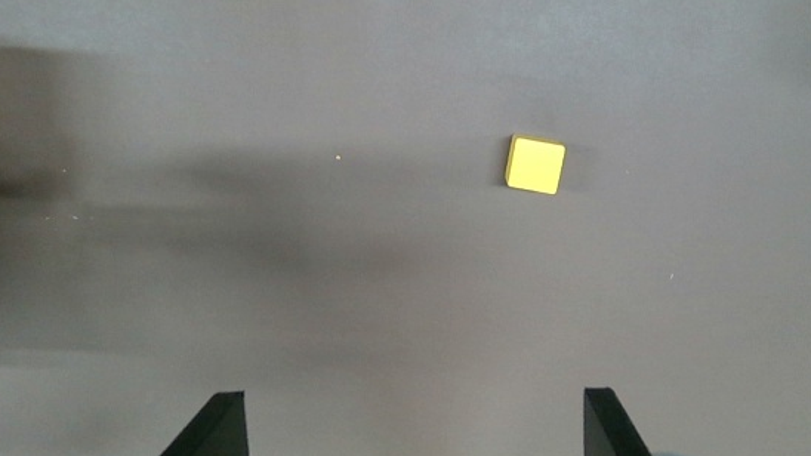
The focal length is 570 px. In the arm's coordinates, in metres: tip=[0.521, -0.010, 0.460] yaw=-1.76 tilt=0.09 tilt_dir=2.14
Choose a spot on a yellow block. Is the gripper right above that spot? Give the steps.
Yellow block: pixel (533, 168)
Going straight down, the gripper lands at: (467, 170)
Error right in the picture ≈ 0.068 m
Error up in the picture ≈ 0.009 m
Picture right, in the arm's axes = (cos(yaw), sin(yaw)) = (cos(-1.76), sin(-1.76)) = (-0.188, -0.982)
Picture up, in the arm's axes = (-sin(yaw), cos(yaw)) = (0.982, -0.188)
Move = error right * picture right + error up * picture up = 0.068 * (-0.188, -0.982) + 0.009 * (0.982, -0.188) = (-0.004, -0.068) m
New position = tip + move = (0.521, -0.010) + (-0.004, -0.068) = (0.517, -0.078) m
Distance to move = sqrt((-0.004)^2 + (-0.068)^2) = 0.068 m
Lined up (within 0.02 m)? 0.068 >= 0.02, so no
